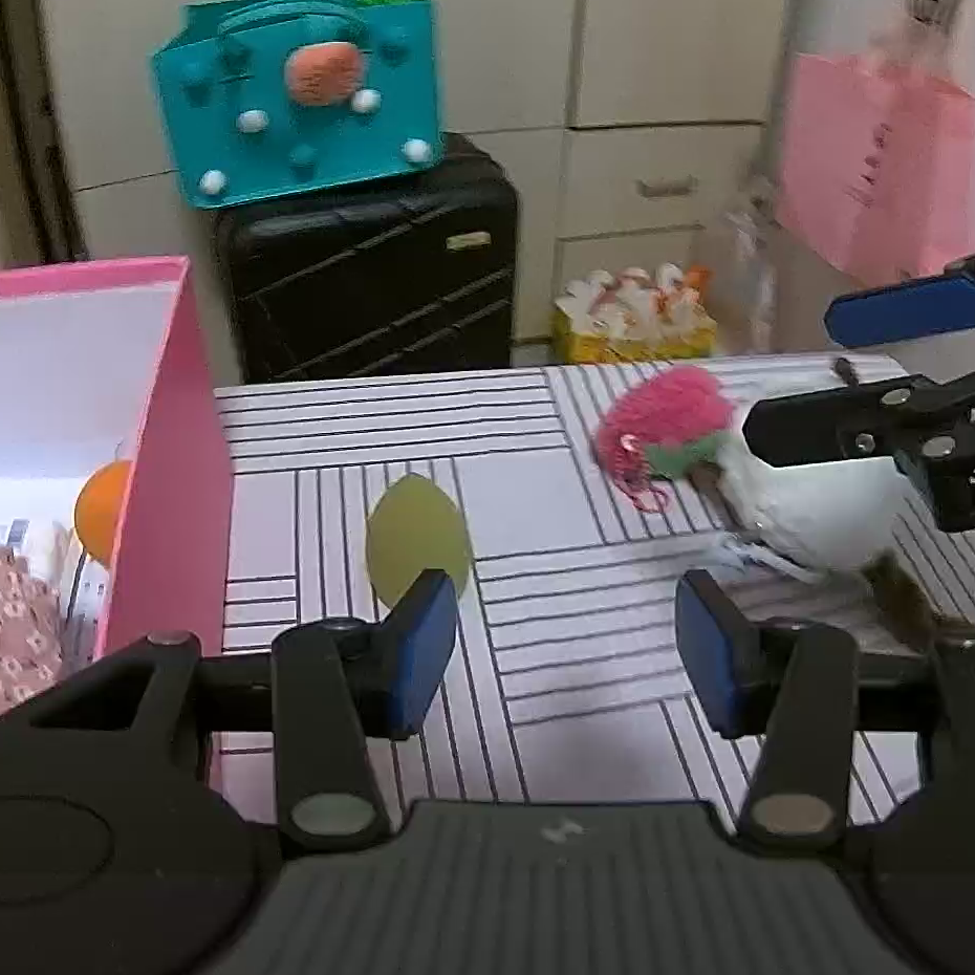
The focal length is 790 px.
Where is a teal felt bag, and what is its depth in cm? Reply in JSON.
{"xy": [306, 91], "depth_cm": 68.8}
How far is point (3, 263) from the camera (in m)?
0.94
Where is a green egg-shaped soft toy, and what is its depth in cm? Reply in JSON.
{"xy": [417, 532], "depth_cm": 26.4}
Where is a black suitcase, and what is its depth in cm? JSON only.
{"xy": [393, 276], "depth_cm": 84.8}
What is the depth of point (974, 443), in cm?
13.5
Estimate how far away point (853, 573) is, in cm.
30.5
